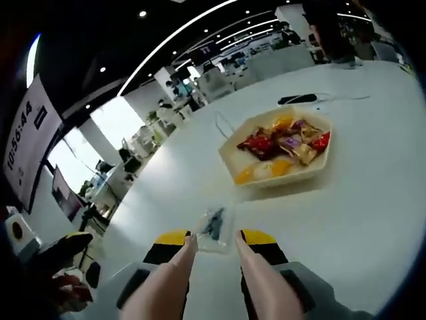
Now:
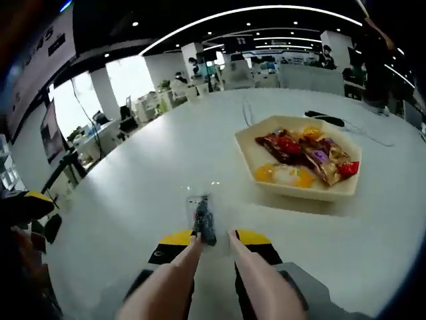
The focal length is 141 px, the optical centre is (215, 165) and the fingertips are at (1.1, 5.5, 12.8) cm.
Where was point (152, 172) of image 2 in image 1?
[164, 202]
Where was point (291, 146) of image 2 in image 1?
[263, 143]
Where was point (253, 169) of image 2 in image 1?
[236, 174]
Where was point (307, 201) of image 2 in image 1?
[290, 185]
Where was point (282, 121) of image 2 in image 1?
[256, 121]
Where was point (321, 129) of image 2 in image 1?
[291, 114]
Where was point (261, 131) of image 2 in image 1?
[240, 138]
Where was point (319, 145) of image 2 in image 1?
[291, 131]
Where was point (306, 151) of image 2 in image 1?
[279, 141]
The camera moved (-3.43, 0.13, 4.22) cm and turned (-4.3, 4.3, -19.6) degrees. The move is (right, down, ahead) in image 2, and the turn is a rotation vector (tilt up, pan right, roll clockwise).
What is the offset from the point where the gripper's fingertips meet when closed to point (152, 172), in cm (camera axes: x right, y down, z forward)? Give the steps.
Match in image 1: (164, 202)
Lens distortion: small
Corrected for the turn = (164, 202) rotated by (4.3, -4.3, 19.6) degrees = (145, 171)
Parallax in x = 145 - 152 = -7 px, too small to triangulate
Depth by eye ~ 25.6 cm
Right of the camera ~ -12.4 cm
Down from the camera ~ 1.3 cm
Offset = (right, down, depth) - fingertips = (-12.4, 1.3, 25.6) - (1.1, 5.5, 12.8) = (-13.5, -4.2, 12.8) cm
Between the fingers? no
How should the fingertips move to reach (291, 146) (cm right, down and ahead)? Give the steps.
Match in image 1: (263, 143)
Lens distortion: too large to triangulate
Depth by eye ~ 17.6 cm
Right of the camera ~ 10.6 cm
Down from the camera ~ -2.7 cm
Offset = (right, down, depth) - fingertips = (10.6, -2.7, 17.6) - (1.1, 5.5, 12.8) = (9.5, -8.2, 4.8) cm
Between the fingers? no
